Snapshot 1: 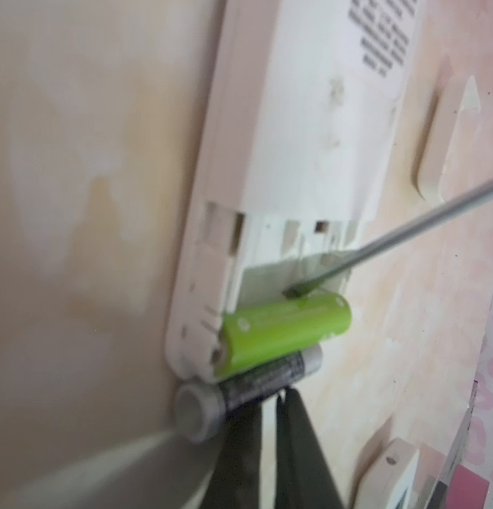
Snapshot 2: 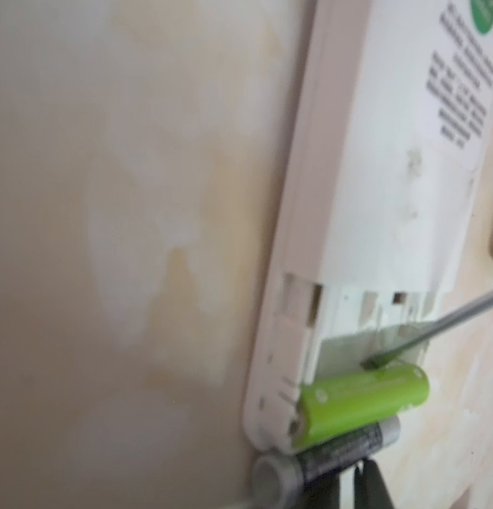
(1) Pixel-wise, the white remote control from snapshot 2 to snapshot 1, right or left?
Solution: Left
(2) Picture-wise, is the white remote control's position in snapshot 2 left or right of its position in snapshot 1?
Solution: Right
